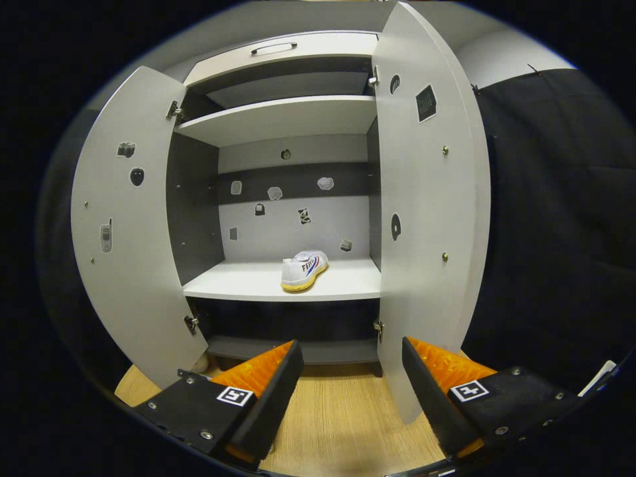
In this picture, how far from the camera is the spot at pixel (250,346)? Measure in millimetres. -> 508
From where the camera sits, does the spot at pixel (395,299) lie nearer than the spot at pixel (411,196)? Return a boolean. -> False
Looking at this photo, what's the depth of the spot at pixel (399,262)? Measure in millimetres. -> 275
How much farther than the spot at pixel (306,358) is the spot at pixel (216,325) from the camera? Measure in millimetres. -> 125
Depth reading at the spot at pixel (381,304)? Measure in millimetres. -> 394
